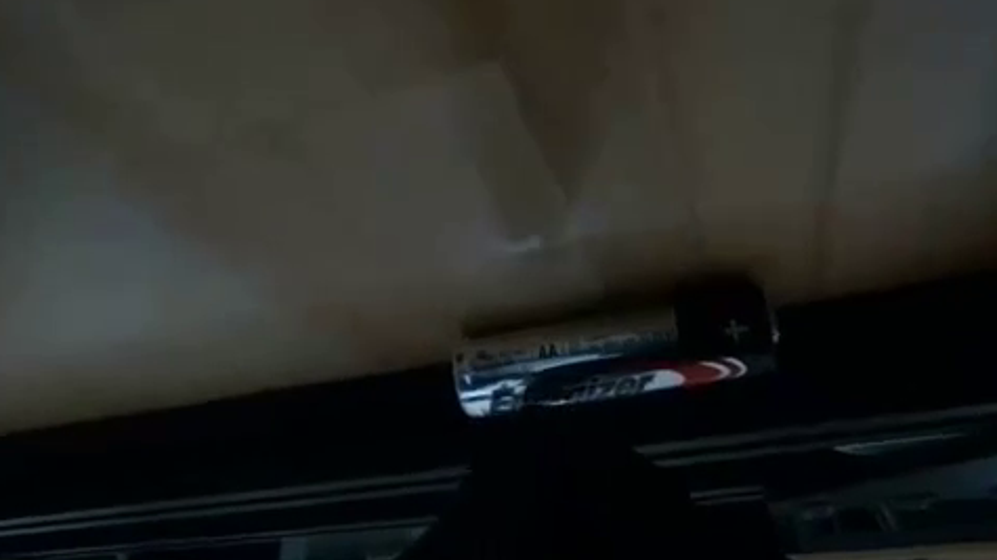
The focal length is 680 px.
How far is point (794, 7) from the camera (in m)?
0.060
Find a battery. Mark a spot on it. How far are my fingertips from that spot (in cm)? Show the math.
Where the fingertips would meet: at (547, 430), depth ≈ 10.9 cm
Battery: at (693, 342), depth ≈ 9.9 cm
Ahead = object depth - fingertip depth = 9.9 - 10.9 = -1.0 cm
Right of the fingertips ≈ 2.1 cm
Down from the fingertips ≈ -1.4 cm
Distance = sqrt(ahead^2 + right^2 + down^2) = sqrt((-1.0)^2 + 2.1^2 + (-1.4)^2) = 2.7 cm
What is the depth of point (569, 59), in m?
0.064
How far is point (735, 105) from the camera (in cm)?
7.1
